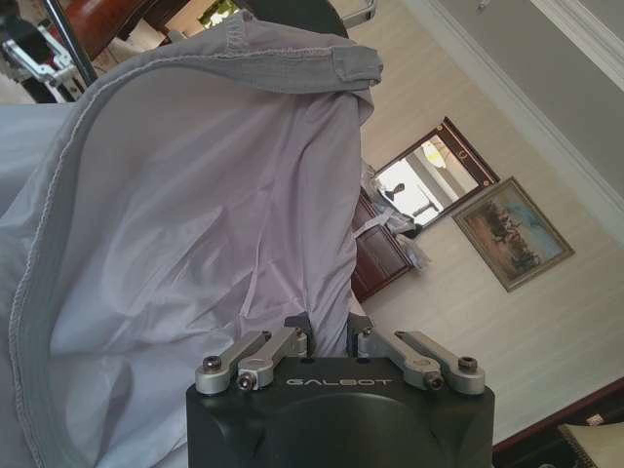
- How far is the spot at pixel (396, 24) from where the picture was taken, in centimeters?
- About 378.9 cm.
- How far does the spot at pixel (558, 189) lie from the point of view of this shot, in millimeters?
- That's 3239 mm.
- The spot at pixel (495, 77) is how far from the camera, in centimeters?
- That's 346.9 cm.
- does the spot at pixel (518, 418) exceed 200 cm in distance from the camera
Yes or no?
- Yes
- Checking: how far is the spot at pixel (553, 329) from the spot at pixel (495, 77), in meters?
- roughly 2.282 m
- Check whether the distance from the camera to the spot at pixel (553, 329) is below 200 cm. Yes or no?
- No
